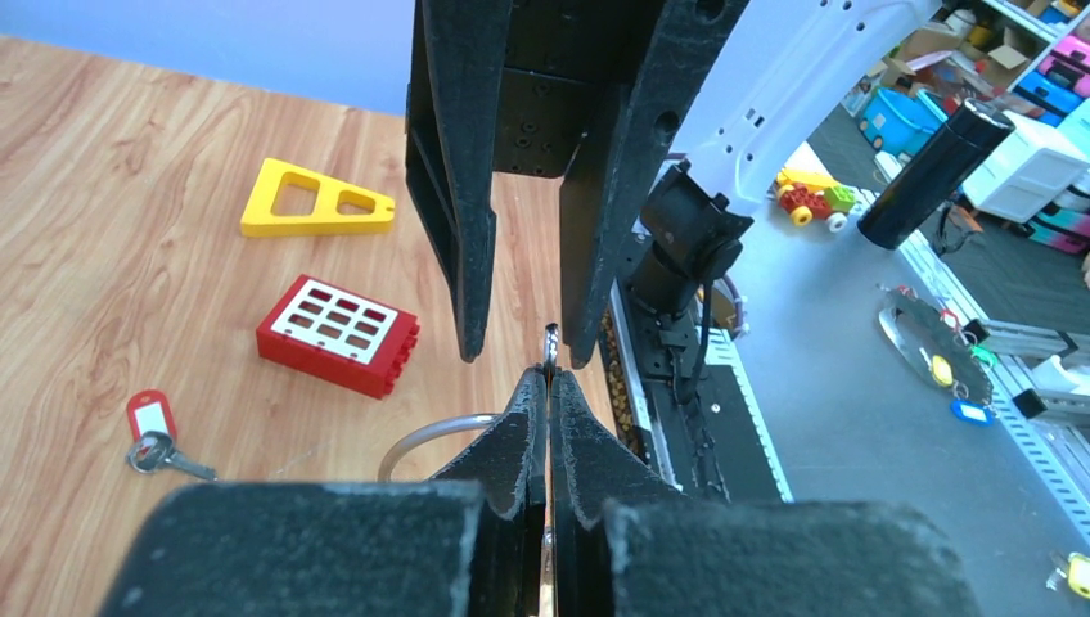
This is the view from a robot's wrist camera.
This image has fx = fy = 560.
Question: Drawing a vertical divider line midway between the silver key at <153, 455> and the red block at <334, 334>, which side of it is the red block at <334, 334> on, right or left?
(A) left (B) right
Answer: B

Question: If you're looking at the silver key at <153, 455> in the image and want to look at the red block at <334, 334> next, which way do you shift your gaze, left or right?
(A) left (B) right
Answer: B

